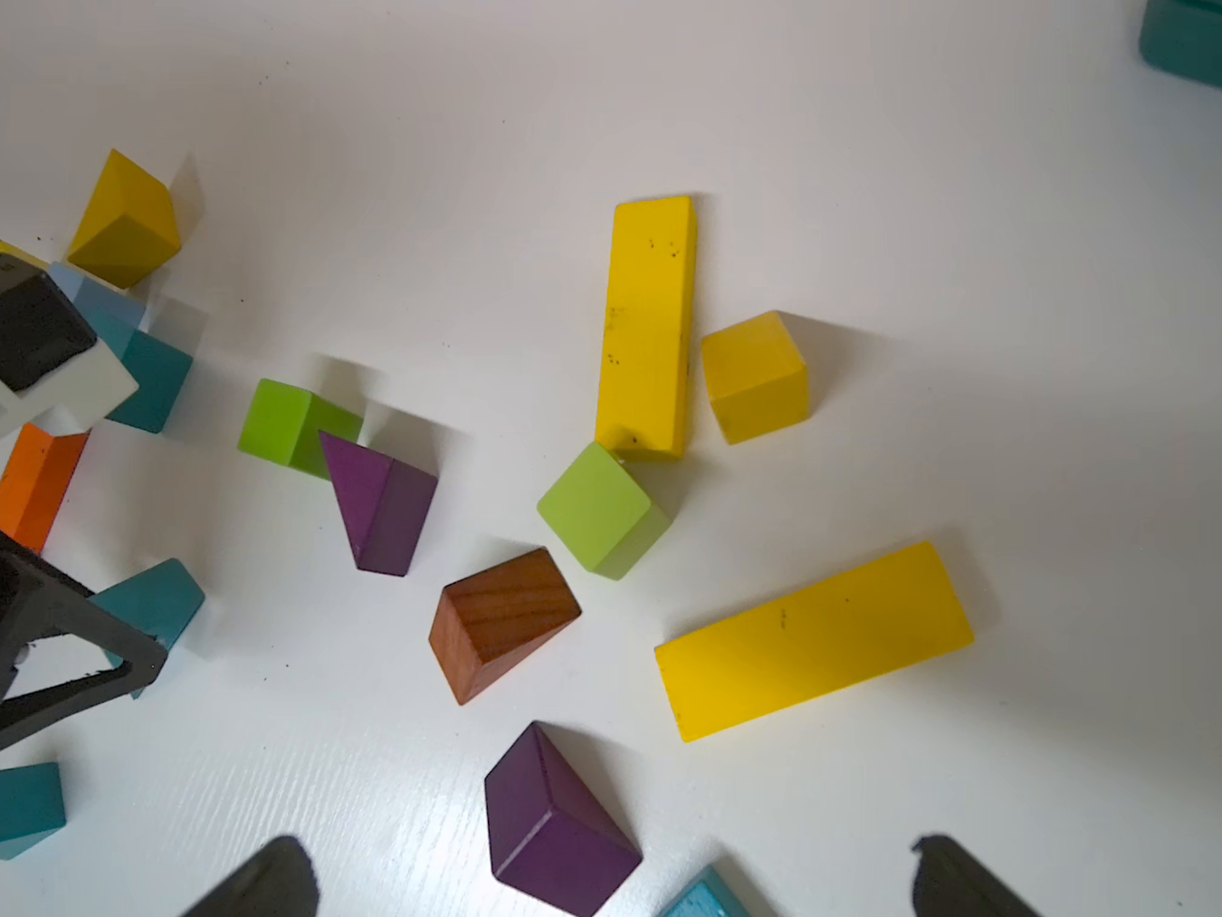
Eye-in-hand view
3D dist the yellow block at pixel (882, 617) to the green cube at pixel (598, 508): 9.1 centimetres.
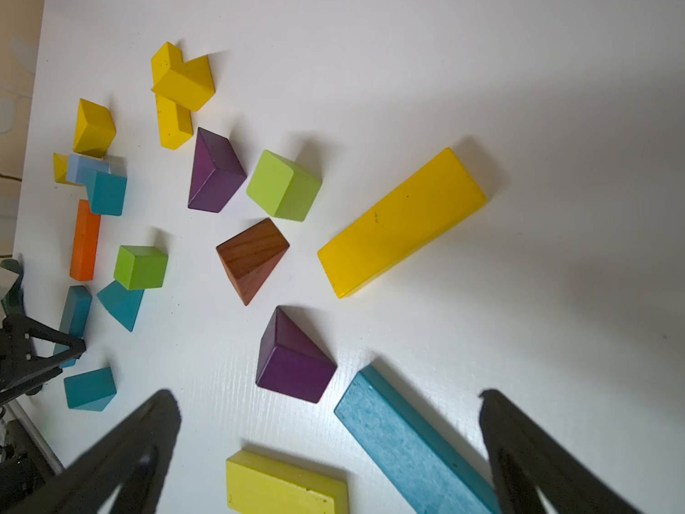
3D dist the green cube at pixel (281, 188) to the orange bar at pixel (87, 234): 30.5 centimetres.
